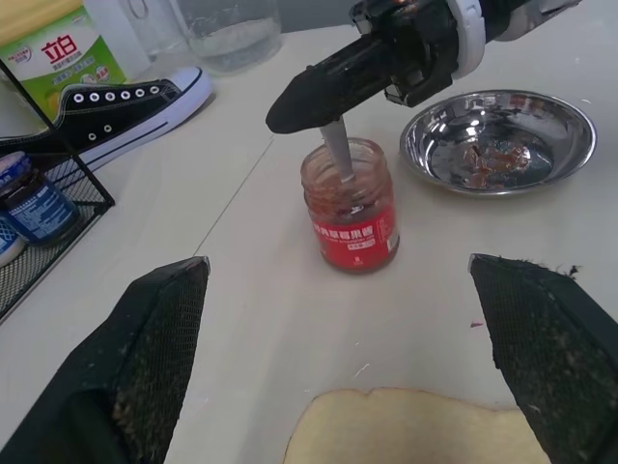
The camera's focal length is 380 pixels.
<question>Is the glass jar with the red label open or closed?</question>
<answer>The glass jar is open.</answer>
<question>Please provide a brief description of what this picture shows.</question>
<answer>A black robotic gripper holds a utensil in a glass jar with a red label on a white table, with a shiny metal dish, a black-and-white sneaker, a black mesh basket and a flat, bread-like piece nearby.</answer>
<question>Which sits closer to the camera, the surface at (71, 195) or the point at (337, 152), in this frame?</question>
<answer>the point at (337, 152)</answer>
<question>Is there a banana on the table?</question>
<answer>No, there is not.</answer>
